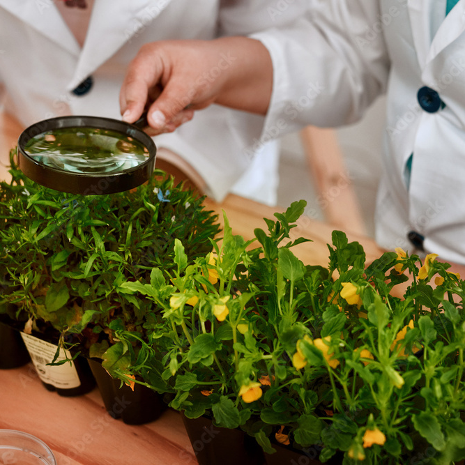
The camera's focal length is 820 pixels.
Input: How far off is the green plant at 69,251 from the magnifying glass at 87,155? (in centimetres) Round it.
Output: 10
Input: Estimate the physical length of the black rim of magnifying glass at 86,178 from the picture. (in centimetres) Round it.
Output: 9
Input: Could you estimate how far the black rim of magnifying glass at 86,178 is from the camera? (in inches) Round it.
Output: 21
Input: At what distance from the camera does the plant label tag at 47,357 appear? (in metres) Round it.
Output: 0.57
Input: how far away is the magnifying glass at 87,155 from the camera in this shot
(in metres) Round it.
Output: 0.60
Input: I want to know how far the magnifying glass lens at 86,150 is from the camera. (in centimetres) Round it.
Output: 61
